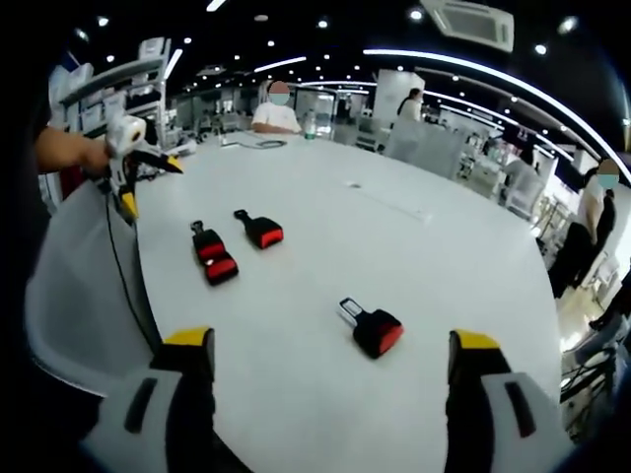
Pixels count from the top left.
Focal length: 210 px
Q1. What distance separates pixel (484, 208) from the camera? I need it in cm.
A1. Roughly 68.9 cm

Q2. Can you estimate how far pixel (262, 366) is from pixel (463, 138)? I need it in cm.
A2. Roughly 128.8 cm

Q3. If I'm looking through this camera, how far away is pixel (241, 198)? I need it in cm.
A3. Roughly 51.7 cm

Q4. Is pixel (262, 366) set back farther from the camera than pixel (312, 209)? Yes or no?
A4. No

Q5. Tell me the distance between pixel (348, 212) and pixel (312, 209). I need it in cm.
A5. Roughly 8.8 cm

